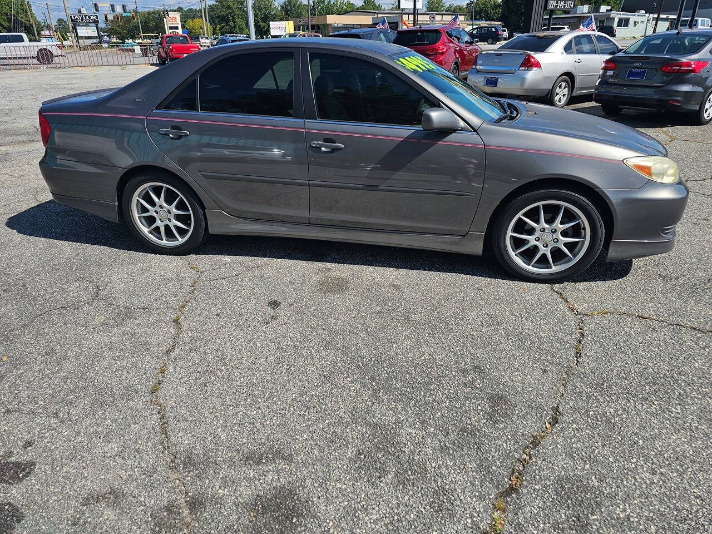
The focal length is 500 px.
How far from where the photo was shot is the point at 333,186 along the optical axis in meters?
3.64

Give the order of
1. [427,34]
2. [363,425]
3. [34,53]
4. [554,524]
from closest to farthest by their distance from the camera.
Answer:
[554,524]
[363,425]
[427,34]
[34,53]

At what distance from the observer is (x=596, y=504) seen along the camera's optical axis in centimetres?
195

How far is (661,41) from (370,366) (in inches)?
342

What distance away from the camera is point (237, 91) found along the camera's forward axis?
3752 millimetres

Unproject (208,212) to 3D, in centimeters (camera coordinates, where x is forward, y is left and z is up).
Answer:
(396, 117, 44)

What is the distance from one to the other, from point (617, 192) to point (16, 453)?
3673 mm

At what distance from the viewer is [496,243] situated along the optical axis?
11.9ft

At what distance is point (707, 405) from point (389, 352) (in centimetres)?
160

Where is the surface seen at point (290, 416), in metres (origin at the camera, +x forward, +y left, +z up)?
(2.41, 0.32, -0.73)

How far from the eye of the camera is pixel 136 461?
2.16 m

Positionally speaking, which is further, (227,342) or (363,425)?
(227,342)

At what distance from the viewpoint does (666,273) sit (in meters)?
3.74

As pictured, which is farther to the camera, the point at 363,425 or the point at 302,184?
the point at 302,184

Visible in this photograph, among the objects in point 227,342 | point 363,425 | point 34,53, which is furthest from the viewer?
point 34,53

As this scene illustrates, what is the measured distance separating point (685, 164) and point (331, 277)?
208 inches

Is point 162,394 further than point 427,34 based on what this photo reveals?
No

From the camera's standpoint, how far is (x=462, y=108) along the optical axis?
3.47 m

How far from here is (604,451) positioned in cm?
219

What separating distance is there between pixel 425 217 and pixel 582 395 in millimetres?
1603

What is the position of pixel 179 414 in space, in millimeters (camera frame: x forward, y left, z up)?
(2432, 859, -721)

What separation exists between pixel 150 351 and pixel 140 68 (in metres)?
28.4

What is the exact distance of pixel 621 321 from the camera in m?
3.16
